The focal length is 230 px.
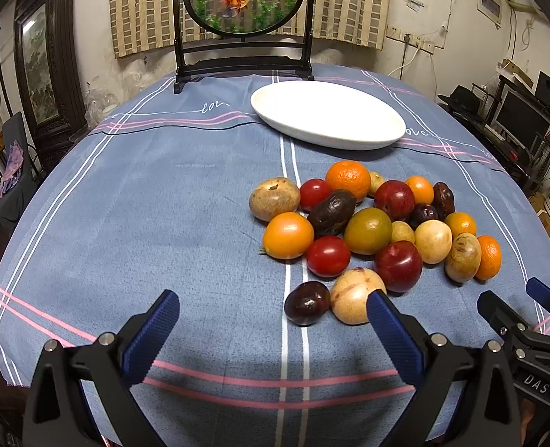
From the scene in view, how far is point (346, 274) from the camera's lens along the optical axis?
0.148 m

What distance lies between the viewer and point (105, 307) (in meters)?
0.140

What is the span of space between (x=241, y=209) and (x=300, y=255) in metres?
0.072

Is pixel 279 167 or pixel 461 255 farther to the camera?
pixel 279 167

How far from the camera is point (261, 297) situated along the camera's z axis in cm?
15.8

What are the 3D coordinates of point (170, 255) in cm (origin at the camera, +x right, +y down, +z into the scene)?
(-8.7, 2.7, 17.7)

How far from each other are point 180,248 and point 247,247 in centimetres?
5.8

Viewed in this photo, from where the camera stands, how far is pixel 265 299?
15.7 centimetres

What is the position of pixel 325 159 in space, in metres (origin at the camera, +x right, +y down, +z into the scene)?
(0.062, -0.079, 0.270)

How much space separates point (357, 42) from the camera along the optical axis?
82.1 cm

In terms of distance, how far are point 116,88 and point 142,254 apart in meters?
1.488

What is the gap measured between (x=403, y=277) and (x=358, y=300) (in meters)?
0.041

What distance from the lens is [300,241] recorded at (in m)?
0.165

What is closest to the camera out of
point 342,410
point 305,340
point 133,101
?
point 342,410

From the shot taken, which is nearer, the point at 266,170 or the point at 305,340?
the point at 305,340

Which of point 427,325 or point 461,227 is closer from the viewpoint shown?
point 427,325

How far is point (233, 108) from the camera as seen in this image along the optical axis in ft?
1.127

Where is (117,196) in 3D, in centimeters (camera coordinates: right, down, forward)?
(-18.3, -3.2, 22.2)

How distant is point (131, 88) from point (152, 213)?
138.0 centimetres

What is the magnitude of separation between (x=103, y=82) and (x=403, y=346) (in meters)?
1.719

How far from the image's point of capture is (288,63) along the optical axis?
0.510m

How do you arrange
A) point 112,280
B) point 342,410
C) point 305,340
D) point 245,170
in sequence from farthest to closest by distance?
1. point 245,170
2. point 112,280
3. point 305,340
4. point 342,410

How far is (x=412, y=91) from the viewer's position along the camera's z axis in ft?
1.760
